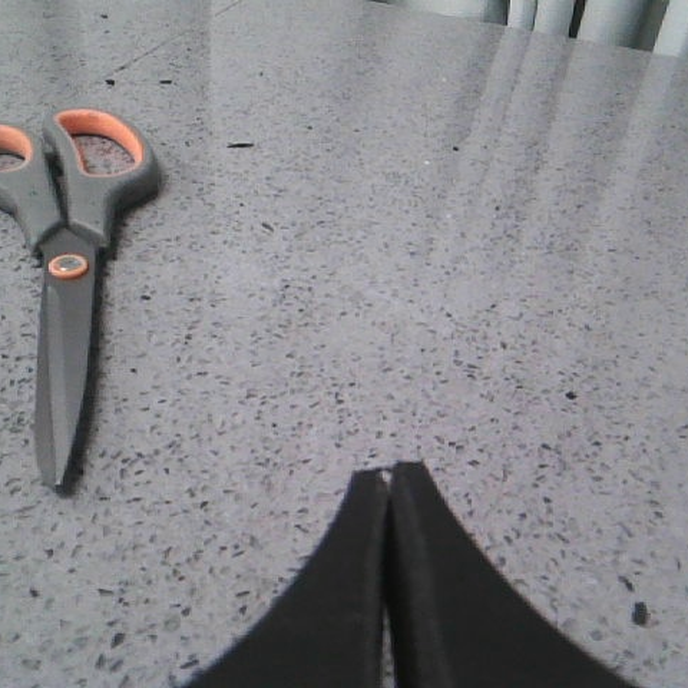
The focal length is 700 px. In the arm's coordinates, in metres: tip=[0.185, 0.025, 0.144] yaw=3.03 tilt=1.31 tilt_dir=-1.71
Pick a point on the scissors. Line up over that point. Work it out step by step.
Scissors: pixel (69, 240)
Where the gripper would land: (377, 649)
Error right in the picture ≈ -0.100 m
Error up in the picture ≈ 0.126 m
Picture right, in the arm's axes = (cos(yaw), sin(yaw)) = (cos(3.03), sin(3.03)) = (-0.994, 0.111)
Picture up, in the arm's axes = (-sin(yaw), cos(yaw)) = (-0.111, -0.994)
Move = error right × picture right + error up × picture up = -0.100 × (-0.994, 0.111) + 0.126 × (-0.111, -0.994) = (0.085, -0.136) m
Goal = tip + move = (0.185, 0.025) + (0.085, -0.136) = (0.270, -0.111) m
Distance to move = √(0.085² + (-0.136)²) = 0.160 m
Lined up before moving (within 0.02 m)? 0.160 ≥ 0.02, so no
